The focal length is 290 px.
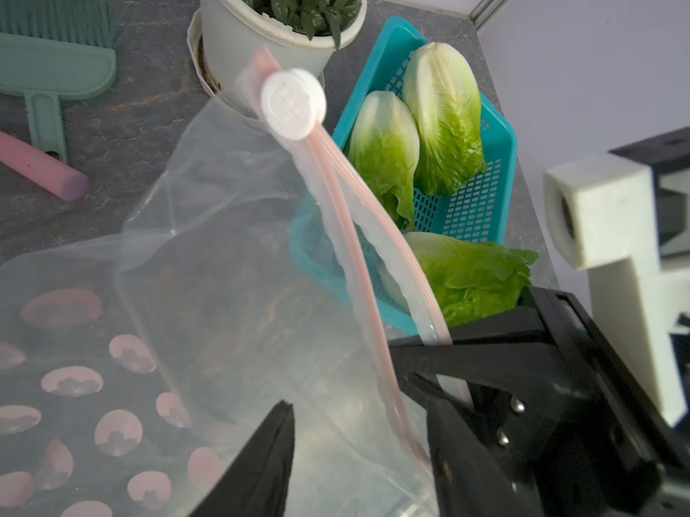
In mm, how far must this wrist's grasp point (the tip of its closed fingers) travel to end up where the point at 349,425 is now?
302

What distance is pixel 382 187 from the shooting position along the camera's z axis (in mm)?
331

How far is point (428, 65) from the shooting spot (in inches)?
14.01

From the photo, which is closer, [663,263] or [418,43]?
[663,263]

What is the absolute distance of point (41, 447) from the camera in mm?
250

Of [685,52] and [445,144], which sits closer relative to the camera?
[445,144]

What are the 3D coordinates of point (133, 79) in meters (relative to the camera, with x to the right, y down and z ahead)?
(-0.229, -0.184, 0.323)

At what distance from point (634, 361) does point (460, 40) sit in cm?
72.8

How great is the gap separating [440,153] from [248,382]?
0.36 meters

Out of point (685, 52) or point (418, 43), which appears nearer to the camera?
point (418, 43)

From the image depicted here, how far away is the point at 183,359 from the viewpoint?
302mm

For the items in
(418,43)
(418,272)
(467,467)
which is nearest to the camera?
(467,467)

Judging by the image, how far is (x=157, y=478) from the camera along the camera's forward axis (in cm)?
27.8

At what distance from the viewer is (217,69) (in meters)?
0.33

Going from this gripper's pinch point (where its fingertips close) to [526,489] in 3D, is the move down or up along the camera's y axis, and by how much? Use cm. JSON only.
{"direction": "down", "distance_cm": 3.6}

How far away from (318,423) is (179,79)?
41.1cm

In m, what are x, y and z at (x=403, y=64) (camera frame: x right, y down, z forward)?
(0.085, -0.261, 0.411)

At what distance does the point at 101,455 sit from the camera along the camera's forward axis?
0.867 feet

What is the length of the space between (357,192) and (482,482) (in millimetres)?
86

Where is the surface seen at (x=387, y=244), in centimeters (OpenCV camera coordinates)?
(1.8, -0.5, 11.6)

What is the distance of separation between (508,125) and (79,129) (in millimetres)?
542

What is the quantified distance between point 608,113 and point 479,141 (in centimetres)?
36.0

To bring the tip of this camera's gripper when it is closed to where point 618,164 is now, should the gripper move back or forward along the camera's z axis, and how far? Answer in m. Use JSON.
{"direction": "back", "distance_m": 0.020}

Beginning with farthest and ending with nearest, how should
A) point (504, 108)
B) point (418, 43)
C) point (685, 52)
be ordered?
point (504, 108) → point (685, 52) → point (418, 43)

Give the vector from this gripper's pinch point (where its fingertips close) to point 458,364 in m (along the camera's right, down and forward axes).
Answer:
(0.041, -0.010, 0.018)

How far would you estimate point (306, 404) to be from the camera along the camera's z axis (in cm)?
34.6

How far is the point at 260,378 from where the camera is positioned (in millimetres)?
330
